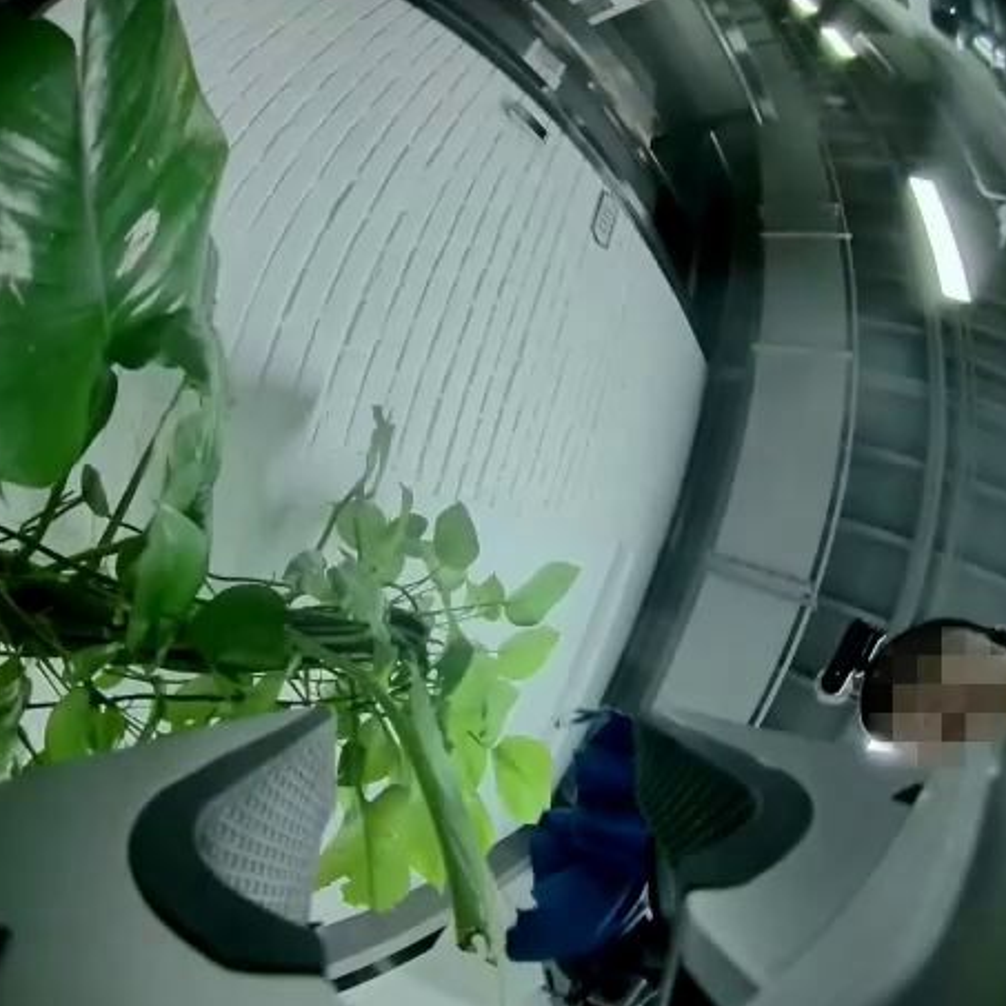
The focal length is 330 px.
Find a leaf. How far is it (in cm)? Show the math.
Pixel: (529, 607)
Endpoints: (511, 622), (569, 564)
Apparent size = sqrt((569 - 511)**2 + (622 - 564)**2) = 82 px
Real size ~ 14.9 cm
Depth = focal length * real size / apparent size = 330 * 14.9 / 82 = 60.0 cm
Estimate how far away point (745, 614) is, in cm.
152.2
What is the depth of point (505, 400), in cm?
94.5
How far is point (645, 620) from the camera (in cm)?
223.9
